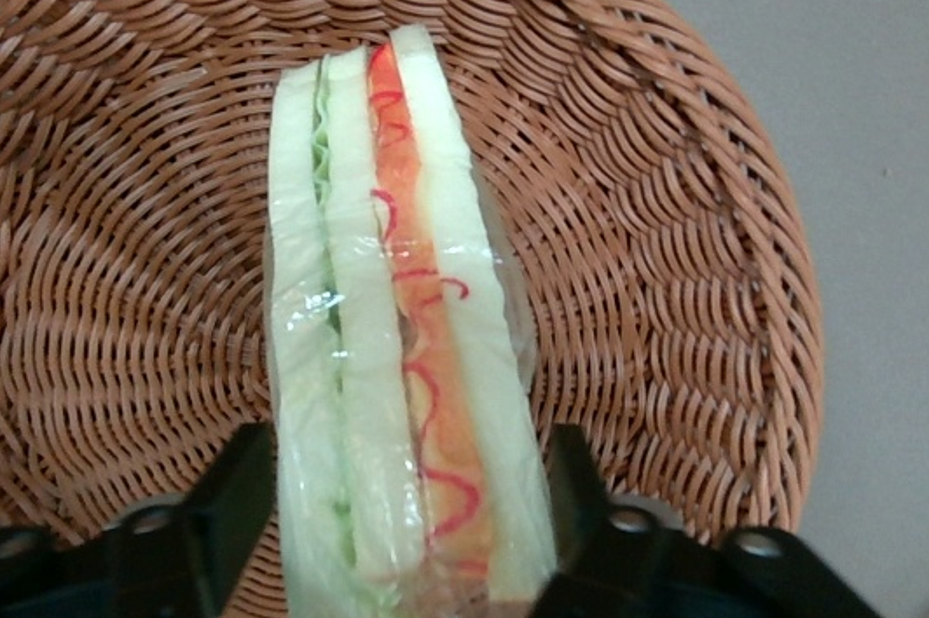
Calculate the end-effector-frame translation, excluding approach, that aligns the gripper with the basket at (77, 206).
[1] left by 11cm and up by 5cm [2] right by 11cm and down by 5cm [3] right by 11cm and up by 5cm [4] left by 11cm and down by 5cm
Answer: 1
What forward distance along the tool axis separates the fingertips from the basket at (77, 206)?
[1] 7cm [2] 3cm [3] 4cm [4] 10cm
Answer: 1
